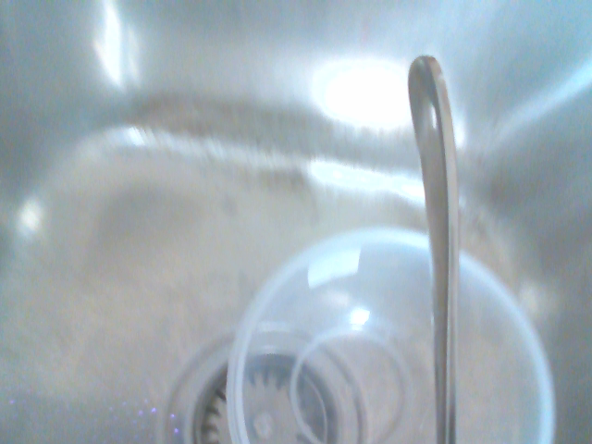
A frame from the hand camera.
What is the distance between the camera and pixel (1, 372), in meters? I'd say 0.275 m.
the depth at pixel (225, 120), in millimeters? It's 340 mm away.
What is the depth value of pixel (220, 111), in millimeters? The depth is 339 mm.
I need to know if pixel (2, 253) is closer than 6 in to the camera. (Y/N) N.
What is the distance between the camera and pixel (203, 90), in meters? Maybe 0.334 m.
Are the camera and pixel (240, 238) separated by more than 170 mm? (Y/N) Y.
